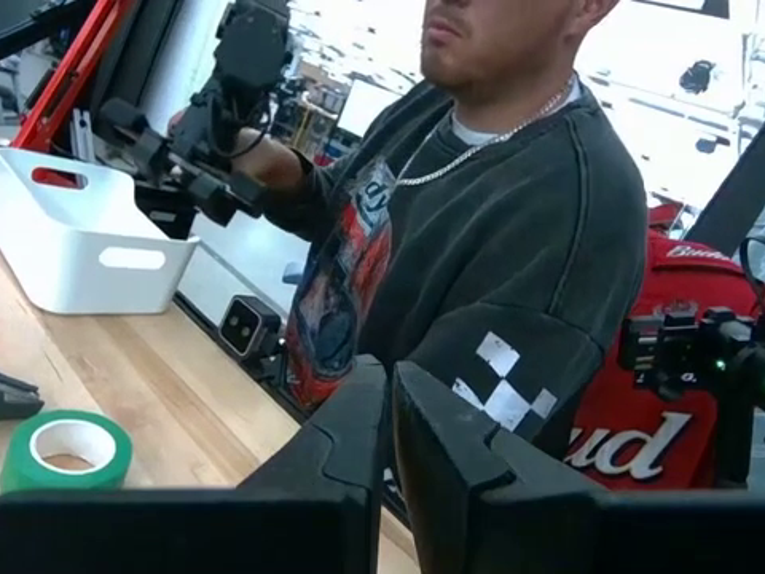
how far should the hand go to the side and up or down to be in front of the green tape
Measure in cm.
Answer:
16.7 centimetres to the left and 12.3 centimetres down
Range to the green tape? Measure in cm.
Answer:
29.8 centimetres
